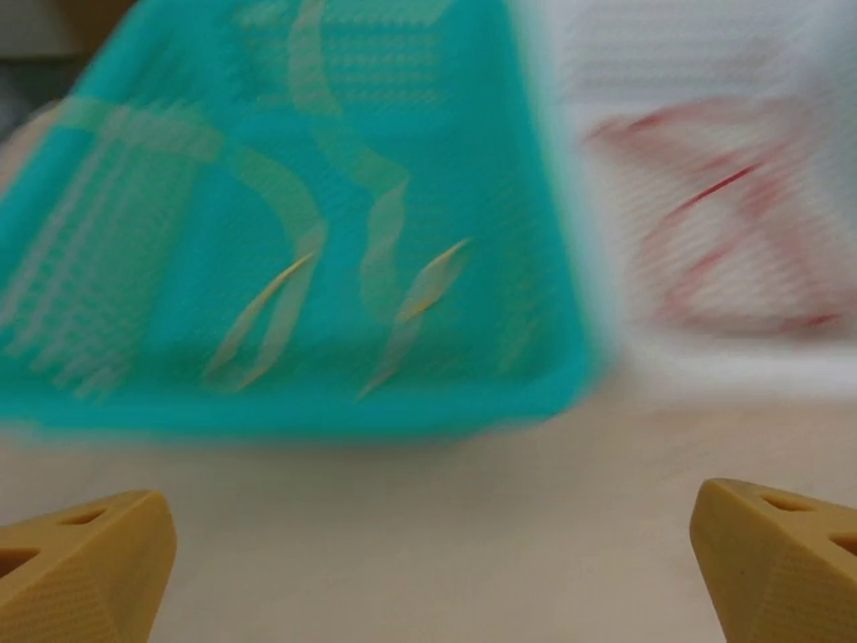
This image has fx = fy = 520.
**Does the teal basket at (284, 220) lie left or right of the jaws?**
left

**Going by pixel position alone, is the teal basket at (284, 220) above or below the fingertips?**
above

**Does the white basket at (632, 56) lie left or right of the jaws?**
right

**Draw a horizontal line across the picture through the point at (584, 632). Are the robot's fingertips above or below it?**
above

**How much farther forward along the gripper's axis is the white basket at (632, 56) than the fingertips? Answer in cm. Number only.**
39.2

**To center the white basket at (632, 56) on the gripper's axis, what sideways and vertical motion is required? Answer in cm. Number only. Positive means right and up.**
[16.2, 7.8]

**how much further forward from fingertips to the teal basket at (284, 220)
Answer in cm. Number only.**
30.2

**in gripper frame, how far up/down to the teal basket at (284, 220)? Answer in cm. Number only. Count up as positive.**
-3.1

